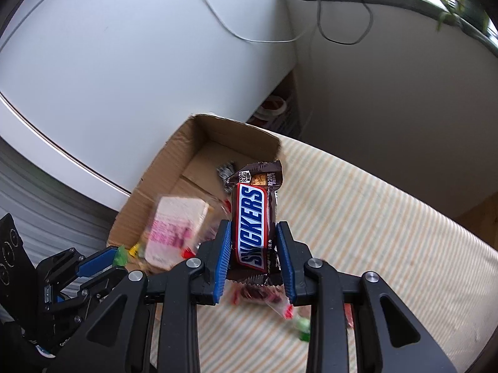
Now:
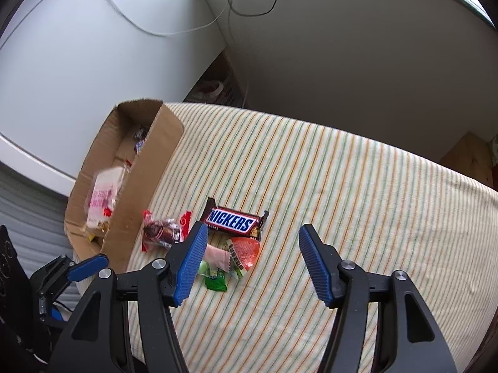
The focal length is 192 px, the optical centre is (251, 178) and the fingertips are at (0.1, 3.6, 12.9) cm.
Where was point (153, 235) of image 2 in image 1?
[261, 296]
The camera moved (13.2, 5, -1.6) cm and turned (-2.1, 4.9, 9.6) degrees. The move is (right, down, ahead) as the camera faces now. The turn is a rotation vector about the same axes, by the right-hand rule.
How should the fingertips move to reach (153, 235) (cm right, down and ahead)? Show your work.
In image 1: (261, 296)
Lens distortion: too large to triangulate
Depth by eye: about 20.1 cm
Right of the camera: about -11.6 cm
Down from the camera: about 6.8 cm
Offset = (right, down, depth) - fingertips = (-11.6, 6.8, 20.1) - (0.1, 3.6, 12.9) = (-11.7, 3.2, 7.2) cm
Between the fingers? no
